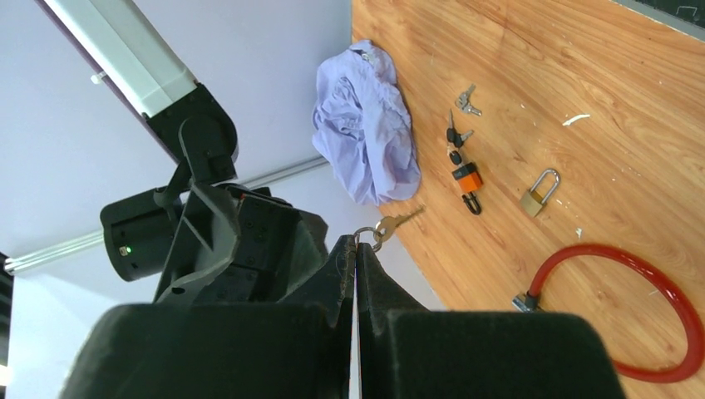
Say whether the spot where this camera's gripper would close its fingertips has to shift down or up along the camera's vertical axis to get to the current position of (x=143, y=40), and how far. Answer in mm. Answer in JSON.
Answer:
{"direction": "up", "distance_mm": 152}

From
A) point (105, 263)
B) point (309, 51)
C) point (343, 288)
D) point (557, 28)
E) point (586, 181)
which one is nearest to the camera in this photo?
point (343, 288)

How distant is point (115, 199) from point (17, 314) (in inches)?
13.44

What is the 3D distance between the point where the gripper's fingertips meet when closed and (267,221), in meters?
0.118

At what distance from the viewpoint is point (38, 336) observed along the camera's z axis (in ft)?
2.690

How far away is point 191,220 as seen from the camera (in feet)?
0.719

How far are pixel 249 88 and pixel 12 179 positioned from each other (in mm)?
549

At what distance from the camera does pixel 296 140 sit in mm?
1060

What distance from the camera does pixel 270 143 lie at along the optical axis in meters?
1.024

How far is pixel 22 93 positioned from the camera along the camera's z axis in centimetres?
67.6

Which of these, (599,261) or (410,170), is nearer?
(599,261)

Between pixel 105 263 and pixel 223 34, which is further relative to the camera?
pixel 105 263

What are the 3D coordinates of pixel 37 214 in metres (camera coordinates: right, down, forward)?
(-0.777, 0.028, 0.859)

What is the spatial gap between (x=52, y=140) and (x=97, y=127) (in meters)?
0.089

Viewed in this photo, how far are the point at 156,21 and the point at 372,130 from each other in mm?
468

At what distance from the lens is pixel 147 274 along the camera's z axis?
0.300m

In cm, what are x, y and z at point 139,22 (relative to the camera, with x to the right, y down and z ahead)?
(-18.1, -14.9, 29.3)

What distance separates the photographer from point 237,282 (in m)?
0.251

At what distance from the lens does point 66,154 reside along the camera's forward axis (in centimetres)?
78.8

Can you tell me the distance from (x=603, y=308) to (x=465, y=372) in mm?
508

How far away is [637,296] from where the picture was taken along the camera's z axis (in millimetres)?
387

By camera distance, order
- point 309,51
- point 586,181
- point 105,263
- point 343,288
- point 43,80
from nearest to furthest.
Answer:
1. point 343,288
2. point 586,181
3. point 43,80
4. point 309,51
5. point 105,263

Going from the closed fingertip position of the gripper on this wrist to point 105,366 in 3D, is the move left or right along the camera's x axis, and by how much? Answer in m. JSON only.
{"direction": "left", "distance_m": 0.022}

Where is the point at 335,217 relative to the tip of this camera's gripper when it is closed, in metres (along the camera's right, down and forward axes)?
(-0.067, 0.022, 0.888)

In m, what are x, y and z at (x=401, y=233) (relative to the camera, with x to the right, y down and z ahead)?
(0.113, 0.078, 0.945)

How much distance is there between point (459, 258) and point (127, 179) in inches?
32.43

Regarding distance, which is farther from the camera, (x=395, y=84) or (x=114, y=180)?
(x=114, y=180)
